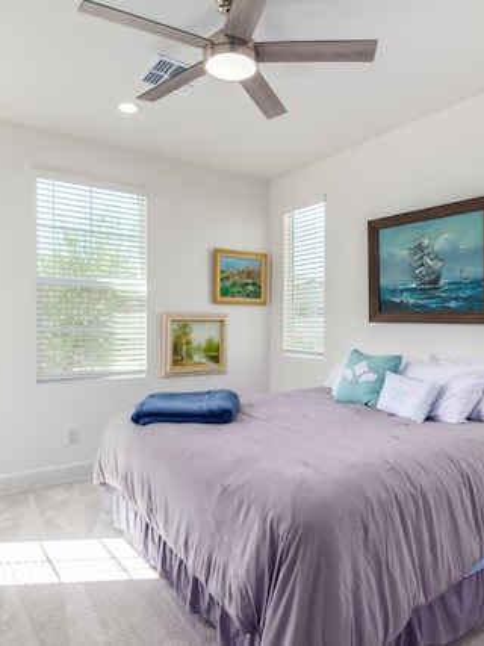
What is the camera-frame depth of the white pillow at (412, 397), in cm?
263.5
